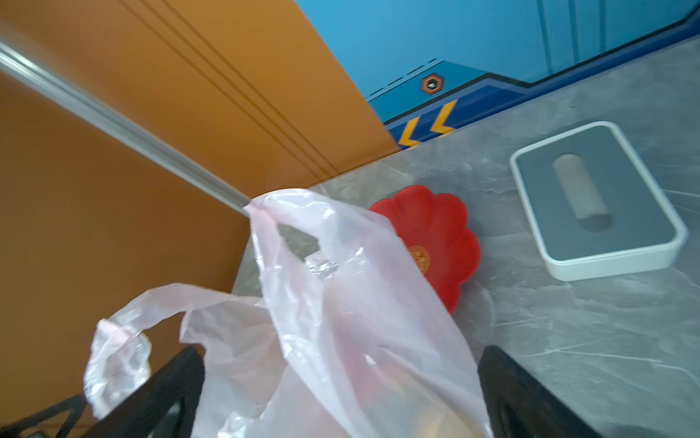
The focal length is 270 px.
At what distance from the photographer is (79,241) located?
645mm

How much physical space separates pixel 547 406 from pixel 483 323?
0.380m

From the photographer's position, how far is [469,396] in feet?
0.913

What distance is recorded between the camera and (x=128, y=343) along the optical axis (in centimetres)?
23.8

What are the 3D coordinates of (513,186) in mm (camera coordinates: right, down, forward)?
(277, -53, 469)

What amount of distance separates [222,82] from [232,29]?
13.0cm

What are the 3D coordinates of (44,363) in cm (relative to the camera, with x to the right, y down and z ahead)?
(-63.9, 28.1, 57.4)

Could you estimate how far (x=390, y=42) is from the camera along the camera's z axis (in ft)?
1.603

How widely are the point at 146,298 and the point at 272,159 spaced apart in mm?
601

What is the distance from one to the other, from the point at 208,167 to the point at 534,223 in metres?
0.887

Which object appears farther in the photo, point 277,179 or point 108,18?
point 277,179

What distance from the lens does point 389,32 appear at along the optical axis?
47.3 centimetres

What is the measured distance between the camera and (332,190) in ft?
2.546

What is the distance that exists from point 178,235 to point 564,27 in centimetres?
100.8

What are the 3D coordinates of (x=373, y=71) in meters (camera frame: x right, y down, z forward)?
(0.047, -0.279, 0.538)

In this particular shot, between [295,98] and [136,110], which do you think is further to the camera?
[136,110]

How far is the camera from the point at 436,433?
0.260m

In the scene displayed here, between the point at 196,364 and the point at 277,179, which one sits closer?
the point at 196,364

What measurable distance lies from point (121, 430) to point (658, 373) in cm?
45.1

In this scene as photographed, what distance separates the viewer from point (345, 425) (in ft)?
0.788

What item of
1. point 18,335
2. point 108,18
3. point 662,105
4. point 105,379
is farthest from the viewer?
point 18,335

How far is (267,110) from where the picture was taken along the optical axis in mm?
652

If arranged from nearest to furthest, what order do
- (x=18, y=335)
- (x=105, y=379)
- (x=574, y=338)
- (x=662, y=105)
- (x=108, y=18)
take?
(x=105, y=379) < (x=574, y=338) < (x=662, y=105) < (x=108, y=18) < (x=18, y=335)
